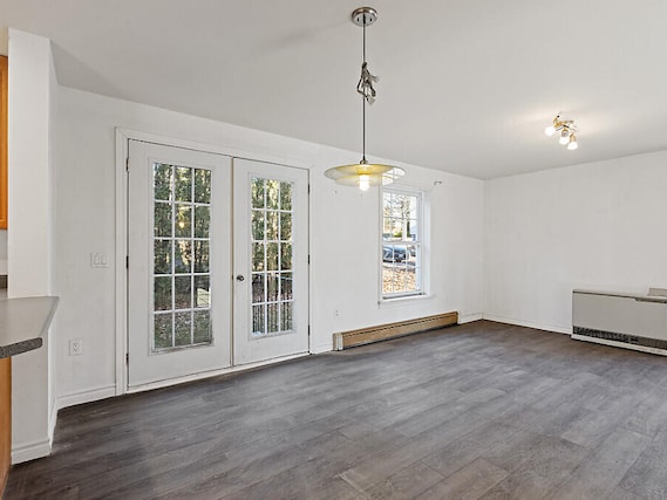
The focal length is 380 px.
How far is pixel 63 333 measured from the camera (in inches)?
118

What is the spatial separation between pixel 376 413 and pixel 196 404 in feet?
4.75

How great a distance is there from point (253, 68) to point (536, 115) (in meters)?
2.60

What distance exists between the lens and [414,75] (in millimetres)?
2753

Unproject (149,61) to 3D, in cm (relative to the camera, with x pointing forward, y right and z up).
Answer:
(256, -124, 127)

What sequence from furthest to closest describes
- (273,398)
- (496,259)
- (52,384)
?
1. (496,259)
2. (273,398)
3. (52,384)

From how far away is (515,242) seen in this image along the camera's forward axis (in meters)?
6.25

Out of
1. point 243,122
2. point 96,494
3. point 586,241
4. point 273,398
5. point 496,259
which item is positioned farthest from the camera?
point 496,259

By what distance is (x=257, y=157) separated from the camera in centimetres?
400

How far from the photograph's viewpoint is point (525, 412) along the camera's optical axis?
2.94 metres

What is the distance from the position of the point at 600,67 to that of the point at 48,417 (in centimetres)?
428

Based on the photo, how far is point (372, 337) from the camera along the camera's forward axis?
500 cm

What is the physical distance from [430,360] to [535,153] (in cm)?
300

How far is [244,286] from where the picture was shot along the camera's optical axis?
391 centimetres

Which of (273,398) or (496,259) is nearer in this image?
(273,398)

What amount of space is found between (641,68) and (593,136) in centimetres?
170

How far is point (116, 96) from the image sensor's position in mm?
3151

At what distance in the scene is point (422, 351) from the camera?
15.1 feet

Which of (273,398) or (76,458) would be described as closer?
(76,458)

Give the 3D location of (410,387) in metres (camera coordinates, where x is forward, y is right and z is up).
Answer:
(3.46, 0.71, -1.26)

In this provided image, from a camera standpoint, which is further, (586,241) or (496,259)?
(496,259)

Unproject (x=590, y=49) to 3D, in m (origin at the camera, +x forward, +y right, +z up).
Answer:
(2.36, 1.61, 1.26)

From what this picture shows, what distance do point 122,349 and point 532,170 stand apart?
5948 mm
